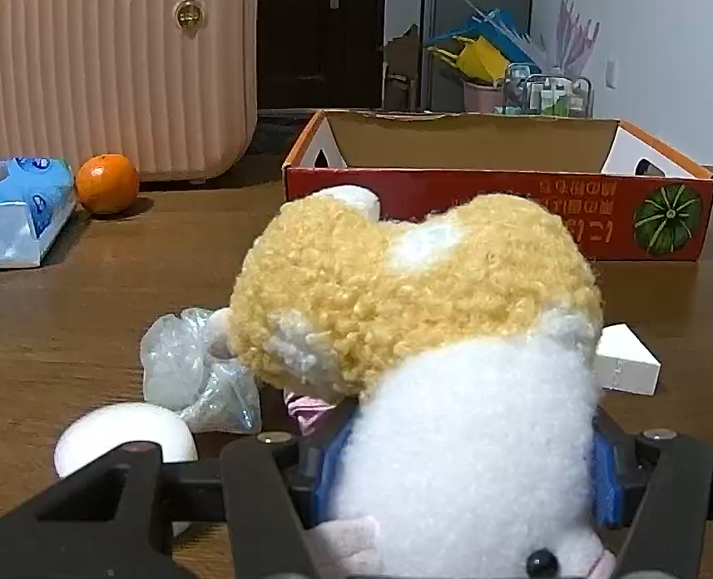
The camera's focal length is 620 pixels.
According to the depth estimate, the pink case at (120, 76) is 568 mm from the camera.
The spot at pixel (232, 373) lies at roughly 265 mm from the camera.
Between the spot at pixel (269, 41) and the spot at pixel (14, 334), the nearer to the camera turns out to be the spot at pixel (14, 334).
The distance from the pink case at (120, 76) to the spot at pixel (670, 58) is 1411 mm.
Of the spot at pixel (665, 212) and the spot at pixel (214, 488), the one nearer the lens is the spot at pixel (214, 488).
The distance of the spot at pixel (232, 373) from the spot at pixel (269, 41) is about 4845 mm.
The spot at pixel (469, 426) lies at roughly 109 mm from the camera.
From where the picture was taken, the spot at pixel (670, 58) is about 1410 mm away.
